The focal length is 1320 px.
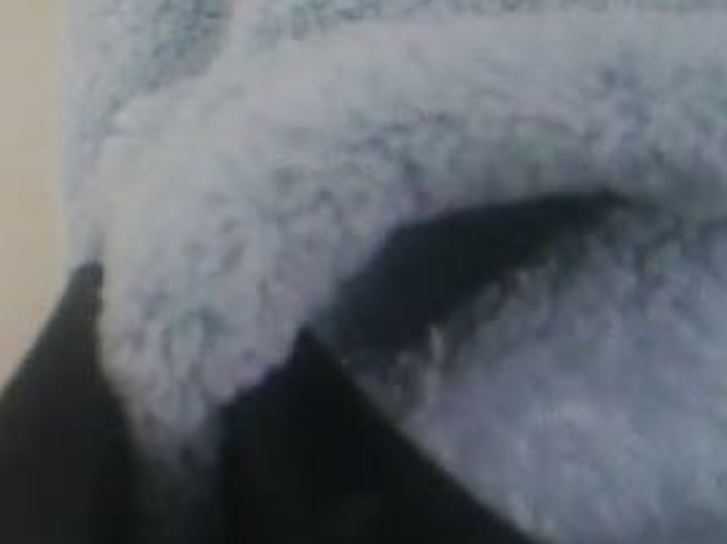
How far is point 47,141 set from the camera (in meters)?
0.255

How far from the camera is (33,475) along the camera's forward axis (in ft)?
0.262

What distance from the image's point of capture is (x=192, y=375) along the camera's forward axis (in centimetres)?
10.0

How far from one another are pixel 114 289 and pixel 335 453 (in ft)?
0.098

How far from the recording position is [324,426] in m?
0.089

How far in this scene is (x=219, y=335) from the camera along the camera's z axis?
102mm

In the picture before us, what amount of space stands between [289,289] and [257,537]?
35 mm

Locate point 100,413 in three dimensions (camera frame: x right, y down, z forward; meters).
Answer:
(-0.017, 0.009, 0.089)

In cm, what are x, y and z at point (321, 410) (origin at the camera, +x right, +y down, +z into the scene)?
(-0.3, 0.9, 9.1)

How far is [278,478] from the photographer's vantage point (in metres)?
0.082

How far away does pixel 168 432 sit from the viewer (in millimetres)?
97

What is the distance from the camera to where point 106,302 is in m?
0.105

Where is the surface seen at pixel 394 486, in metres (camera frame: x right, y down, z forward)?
(0.002, 0.012, 0.082)

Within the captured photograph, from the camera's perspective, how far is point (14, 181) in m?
0.266
